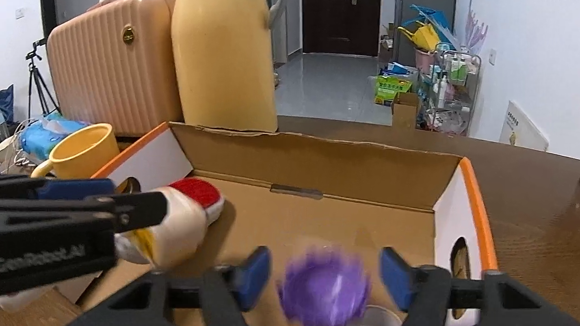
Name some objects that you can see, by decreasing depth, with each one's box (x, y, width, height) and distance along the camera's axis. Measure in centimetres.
- yellow watering can: [397, 22, 43, 30]; 217.9 cm
- cardboard box: [392, 93, 28, 36]; 191.6 cm
- white bottle: [437, 76, 10, 33]; 177.7 cm
- yellow mug: [31, 123, 88, 56]; 25.5 cm

